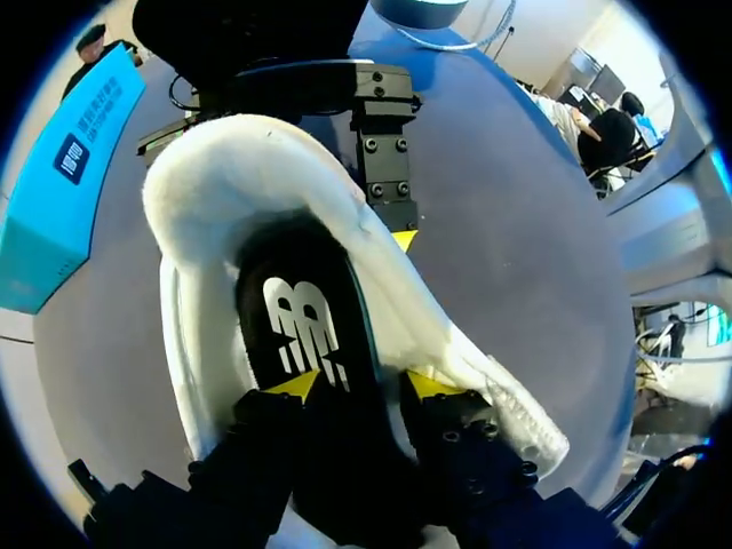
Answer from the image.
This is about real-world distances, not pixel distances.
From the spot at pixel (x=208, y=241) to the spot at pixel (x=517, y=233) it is 21.0 cm.
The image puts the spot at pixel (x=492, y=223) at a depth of 17.1 cm.
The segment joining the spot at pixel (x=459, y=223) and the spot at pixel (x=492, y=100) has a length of 22.2 cm.
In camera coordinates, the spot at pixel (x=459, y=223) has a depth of 16.8 cm.
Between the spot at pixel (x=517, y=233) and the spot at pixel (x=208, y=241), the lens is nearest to the spot at pixel (x=208, y=241).
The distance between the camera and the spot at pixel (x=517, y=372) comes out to 14.8 cm.
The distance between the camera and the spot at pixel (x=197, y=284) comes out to 6.3 cm.
